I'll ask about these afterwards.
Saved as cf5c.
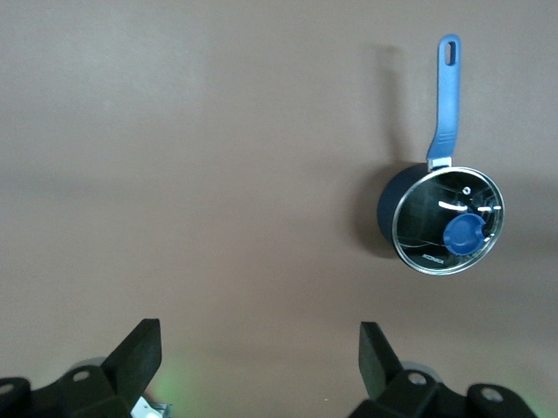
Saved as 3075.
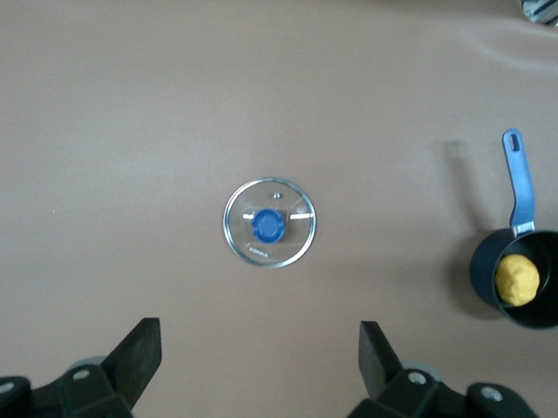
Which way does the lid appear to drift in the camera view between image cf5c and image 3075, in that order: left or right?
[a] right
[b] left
[b]
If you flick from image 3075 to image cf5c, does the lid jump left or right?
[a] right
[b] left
[a]
